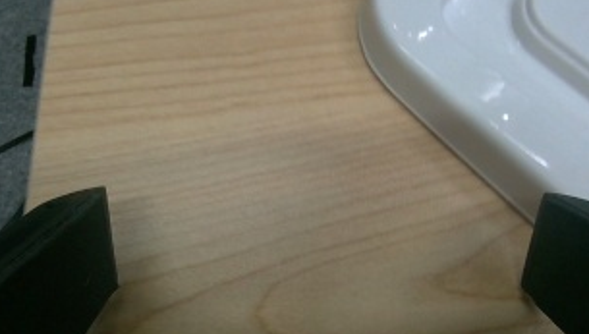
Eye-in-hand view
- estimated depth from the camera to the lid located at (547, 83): 119 millimetres
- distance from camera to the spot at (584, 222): 73 millimetres
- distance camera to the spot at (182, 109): 119 millimetres
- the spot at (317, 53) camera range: 128 millimetres
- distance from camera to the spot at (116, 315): 93 millimetres
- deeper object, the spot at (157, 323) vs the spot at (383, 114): the spot at (383, 114)
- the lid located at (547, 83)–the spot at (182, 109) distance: 102 millimetres
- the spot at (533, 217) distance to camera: 105 millimetres
